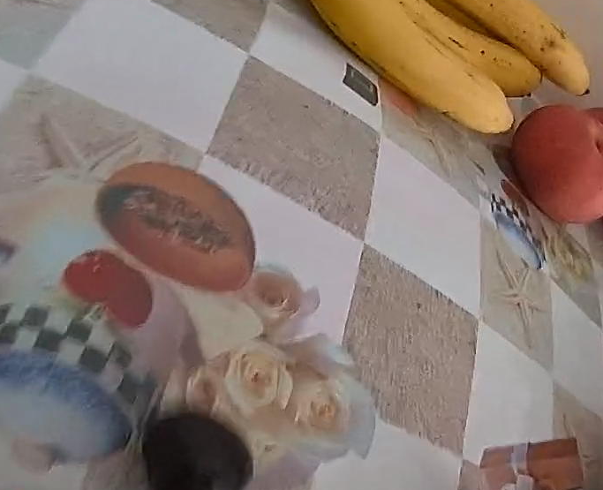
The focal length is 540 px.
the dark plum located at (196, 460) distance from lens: 123 mm
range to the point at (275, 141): 203 mm
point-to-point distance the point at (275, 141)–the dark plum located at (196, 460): 122 mm
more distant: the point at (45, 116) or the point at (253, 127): the point at (253, 127)
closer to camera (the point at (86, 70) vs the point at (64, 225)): the point at (64, 225)
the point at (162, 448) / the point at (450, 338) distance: 131 mm
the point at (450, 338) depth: 213 mm
